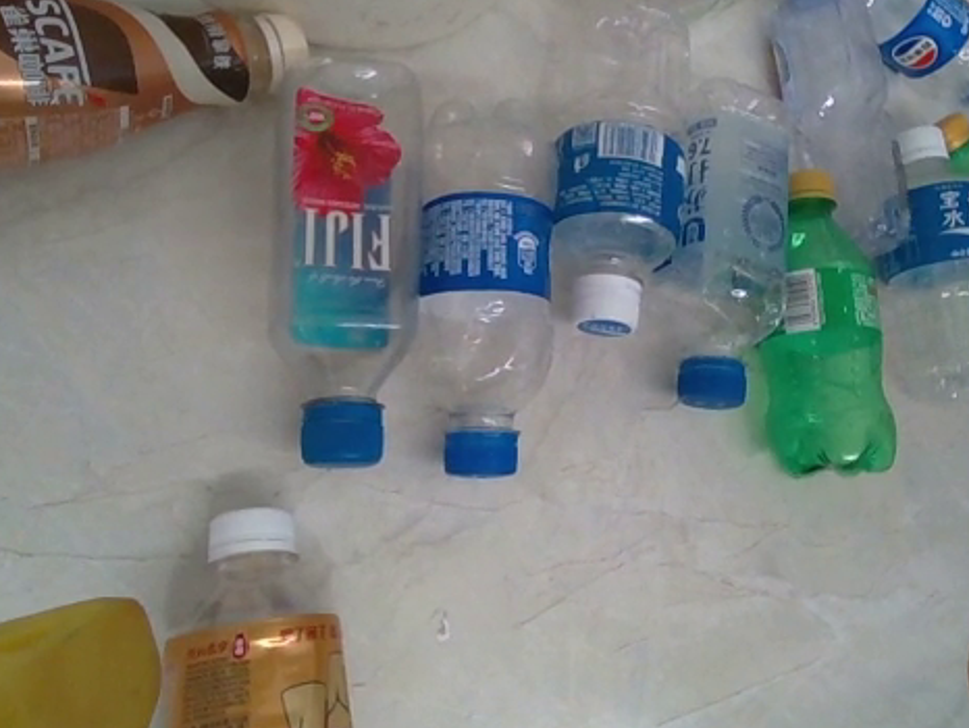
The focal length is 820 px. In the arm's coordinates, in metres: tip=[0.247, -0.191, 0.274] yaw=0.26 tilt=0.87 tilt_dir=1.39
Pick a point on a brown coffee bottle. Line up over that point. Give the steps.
Brown coffee bottle: pixel (48, 78)
Where the gripper would land: (275, 612)
Gap right in the image: about -0.092 m
Gap up in the image: about 0.170 m
Image right, in the arm's axes = (cos(yaw), sin(yaw)) = (cos(0.26), sin(0.26)) = (0.966, 0.257)
Image up, in the arm's axes = (-sin(yaw), cos(yaw)) = (-0.257, 0.966)
Move = gap right * image right + gap up * image up = -0.092 * (0.966, 0.257) + 0.170 * (-0.257, 0.966) = (-0.133, 0.141) m
Goal = tip + move = (0.247, -0.191) + (-0.133, 0.141) = (0.114, -0.050) m
Length of the move = sqrt((-0.133)^2 + 0.141^2) = 0.194 m
Already lined up (within 0.02 m)? 0.194 >= 0.02, so no
